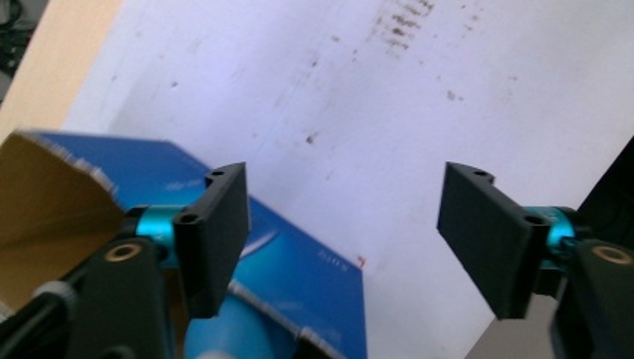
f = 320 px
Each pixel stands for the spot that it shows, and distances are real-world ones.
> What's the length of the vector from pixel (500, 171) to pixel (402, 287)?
14.9 centimetres.
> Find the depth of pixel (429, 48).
30.7 centimetres.
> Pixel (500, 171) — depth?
30.9 centimetres.
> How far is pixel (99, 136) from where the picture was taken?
24.6 centimetres.
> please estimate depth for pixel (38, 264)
23.2 centimetres.
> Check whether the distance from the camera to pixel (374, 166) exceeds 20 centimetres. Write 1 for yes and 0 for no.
1
